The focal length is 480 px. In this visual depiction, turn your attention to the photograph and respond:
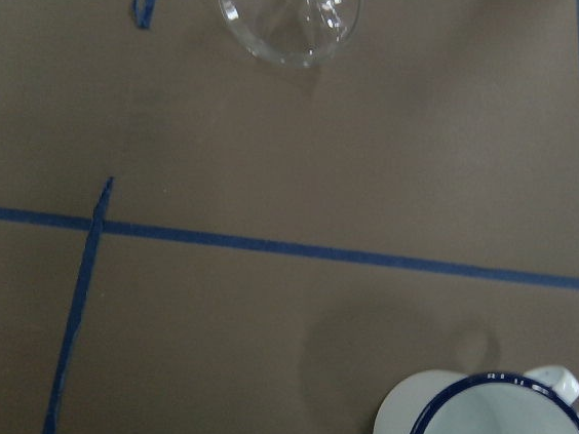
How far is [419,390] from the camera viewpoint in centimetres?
31.0

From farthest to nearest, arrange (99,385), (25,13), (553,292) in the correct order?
(25,13), (553,292), (99,385)

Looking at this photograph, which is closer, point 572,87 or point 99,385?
point 99,385

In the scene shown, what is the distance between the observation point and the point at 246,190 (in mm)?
372

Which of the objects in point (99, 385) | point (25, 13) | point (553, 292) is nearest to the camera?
point (99, 385)

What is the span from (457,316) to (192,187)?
8.87 inches

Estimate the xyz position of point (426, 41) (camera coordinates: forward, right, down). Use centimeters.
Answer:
(41.6, 12.0, -15.4)

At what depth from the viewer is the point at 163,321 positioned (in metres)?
0.35

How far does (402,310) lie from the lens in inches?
14.12

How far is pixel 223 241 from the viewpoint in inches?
14.22

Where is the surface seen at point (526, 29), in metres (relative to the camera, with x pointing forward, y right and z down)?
(0.426, 0.214, -0.170)

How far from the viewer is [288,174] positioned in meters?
0.38

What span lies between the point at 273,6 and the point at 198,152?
0.15 m

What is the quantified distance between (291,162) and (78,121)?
0.553ft

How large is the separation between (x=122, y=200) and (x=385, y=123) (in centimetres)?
21.7

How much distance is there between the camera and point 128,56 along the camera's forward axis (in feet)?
1.29

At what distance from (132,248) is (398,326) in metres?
0.21

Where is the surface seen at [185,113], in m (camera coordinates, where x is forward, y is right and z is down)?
(0.384, -0.083, -0.083)

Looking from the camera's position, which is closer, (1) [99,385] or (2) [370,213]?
(1) [99,385]

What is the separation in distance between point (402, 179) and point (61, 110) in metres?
0.28

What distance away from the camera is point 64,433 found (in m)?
0.32

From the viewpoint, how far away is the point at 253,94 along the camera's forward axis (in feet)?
1.29
